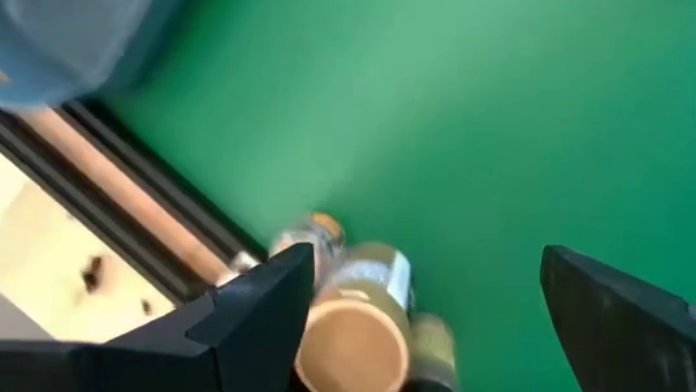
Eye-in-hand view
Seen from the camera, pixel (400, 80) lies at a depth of 312 millimeters.
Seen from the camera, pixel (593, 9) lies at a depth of 278 millimeters.
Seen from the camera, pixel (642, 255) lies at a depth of 304 millimeters.
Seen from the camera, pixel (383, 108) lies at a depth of 318 millimeters.
